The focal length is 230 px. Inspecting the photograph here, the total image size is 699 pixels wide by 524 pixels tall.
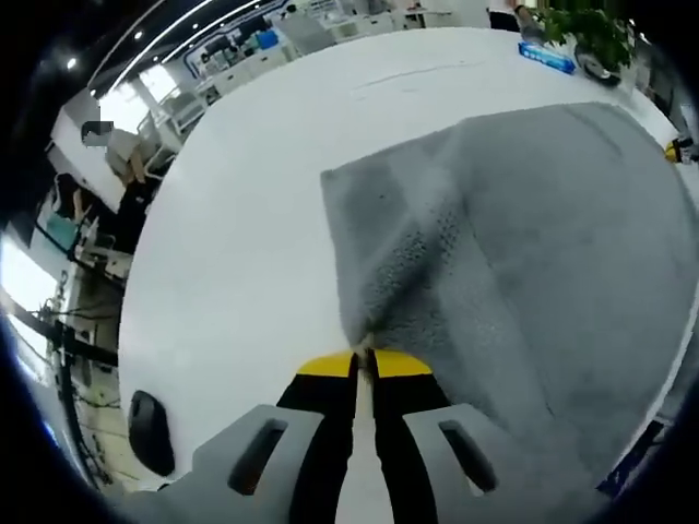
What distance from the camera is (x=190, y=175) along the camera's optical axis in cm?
34.0

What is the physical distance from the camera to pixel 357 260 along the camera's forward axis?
0.16 meters

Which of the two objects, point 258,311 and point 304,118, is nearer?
point 258,311

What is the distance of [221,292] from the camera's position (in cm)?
17.8

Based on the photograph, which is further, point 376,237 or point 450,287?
point 376,237

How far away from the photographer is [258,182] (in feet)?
0.79

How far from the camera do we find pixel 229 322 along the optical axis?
161 mm

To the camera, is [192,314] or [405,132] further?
[405,132]

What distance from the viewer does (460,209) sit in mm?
157

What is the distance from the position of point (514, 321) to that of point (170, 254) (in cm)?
36.8

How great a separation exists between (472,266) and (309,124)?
27.4 centimetres

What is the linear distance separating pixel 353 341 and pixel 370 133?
0.688 feet

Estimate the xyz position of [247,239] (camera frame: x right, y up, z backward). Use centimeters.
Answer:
(-10.4, 1.4, -19.9)

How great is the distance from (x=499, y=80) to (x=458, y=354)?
416 mm

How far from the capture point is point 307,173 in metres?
0.22

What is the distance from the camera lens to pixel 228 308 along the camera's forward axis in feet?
0.55

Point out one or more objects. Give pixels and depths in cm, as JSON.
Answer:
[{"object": "white table", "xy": [251, 218], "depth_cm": 21.2}, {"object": "grey terry towel", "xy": [524, 240], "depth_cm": 13.4}]

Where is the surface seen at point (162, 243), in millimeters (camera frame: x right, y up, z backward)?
(-298, 17, -256)
